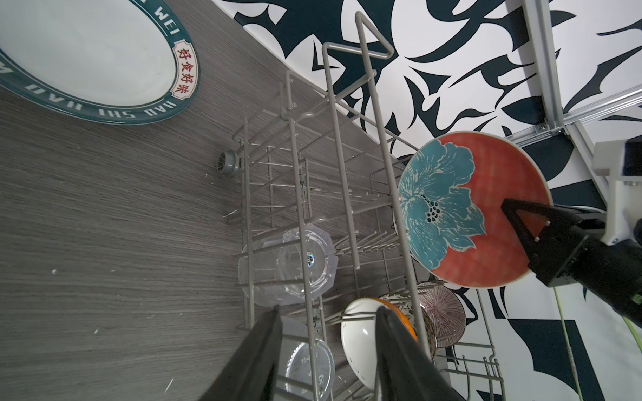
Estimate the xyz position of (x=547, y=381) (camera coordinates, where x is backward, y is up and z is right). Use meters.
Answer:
(-0.571, -0.407, 0.543)

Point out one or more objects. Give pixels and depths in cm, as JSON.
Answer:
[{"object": "flower plate", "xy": [456, 207], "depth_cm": 37.3}]

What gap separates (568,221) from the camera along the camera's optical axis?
0.233 meters

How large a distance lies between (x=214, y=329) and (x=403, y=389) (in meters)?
0.270

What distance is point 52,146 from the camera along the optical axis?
218 mm

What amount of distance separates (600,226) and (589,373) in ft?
1.832

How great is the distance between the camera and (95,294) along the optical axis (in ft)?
0.704

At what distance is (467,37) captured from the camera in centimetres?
48.4

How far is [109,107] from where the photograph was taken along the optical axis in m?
0.244

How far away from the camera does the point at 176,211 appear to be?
276 millimetres

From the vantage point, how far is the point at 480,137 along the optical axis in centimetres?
33.3

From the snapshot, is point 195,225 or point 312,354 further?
point 195,225

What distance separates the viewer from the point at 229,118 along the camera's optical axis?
0.360 metres

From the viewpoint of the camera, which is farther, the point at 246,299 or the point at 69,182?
the point at 246,299

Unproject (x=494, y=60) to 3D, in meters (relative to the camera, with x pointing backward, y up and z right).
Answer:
(-0.529, 0.306, 0.403)

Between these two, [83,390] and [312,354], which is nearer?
[312,354]

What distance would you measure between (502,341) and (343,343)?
55.6cm

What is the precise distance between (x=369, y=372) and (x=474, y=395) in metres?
0.535
